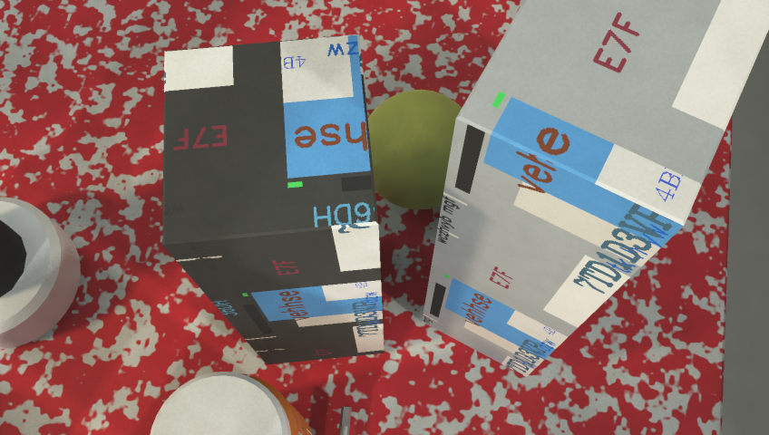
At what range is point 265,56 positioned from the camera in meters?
0.245

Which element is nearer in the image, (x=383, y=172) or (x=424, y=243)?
(x=383, y=172)

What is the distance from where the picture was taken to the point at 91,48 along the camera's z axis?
485 millimetres

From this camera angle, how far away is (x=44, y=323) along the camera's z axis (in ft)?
1.332

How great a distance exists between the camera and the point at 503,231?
249 mm

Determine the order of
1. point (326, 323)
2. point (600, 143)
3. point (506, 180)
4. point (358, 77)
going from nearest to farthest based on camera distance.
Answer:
point (600, 143) → point (506, 180) → point (358, 77) → point (326, 323)

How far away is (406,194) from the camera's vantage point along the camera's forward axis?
0.400 m

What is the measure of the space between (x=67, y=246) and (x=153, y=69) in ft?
0.428

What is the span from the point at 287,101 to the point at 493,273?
0.349ft

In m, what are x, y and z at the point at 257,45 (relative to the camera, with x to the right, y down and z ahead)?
(-0.042, -0.056, 0.247)

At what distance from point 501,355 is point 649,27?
0.224 m

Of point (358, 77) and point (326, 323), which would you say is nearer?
point (358, 77)

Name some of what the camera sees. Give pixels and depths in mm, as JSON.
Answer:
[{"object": "ball", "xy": [413, 147], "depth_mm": 387}]

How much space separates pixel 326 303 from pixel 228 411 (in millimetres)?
59

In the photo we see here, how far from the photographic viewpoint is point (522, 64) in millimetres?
204

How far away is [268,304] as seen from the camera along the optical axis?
0.296m

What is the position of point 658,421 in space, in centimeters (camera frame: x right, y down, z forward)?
(14.6, 10.9, 39.8)

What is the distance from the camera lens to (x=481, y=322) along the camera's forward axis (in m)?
0.358
